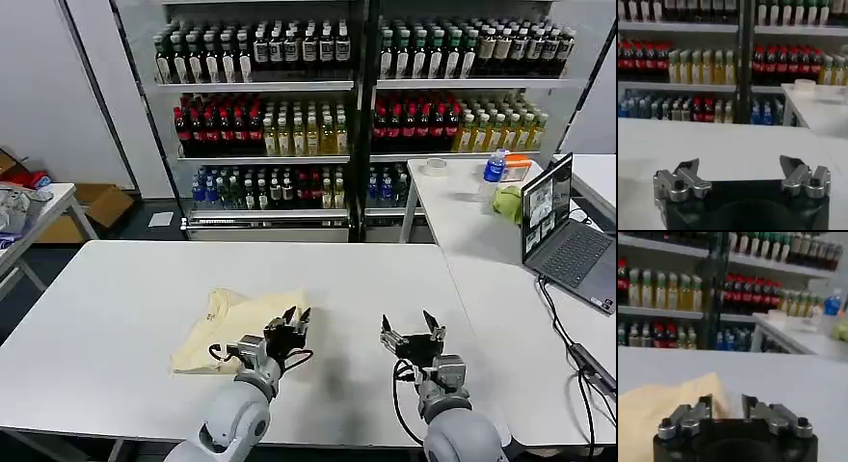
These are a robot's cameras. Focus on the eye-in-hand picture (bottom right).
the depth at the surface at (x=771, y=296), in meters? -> 1.417 m
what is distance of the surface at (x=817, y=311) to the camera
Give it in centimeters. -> 113.8 cm
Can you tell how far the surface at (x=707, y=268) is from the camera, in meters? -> 1.219 m
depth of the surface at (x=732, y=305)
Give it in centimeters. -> 135.3 cm
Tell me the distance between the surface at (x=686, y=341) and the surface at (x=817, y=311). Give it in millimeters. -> 783 mm
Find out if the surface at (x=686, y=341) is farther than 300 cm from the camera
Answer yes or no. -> no
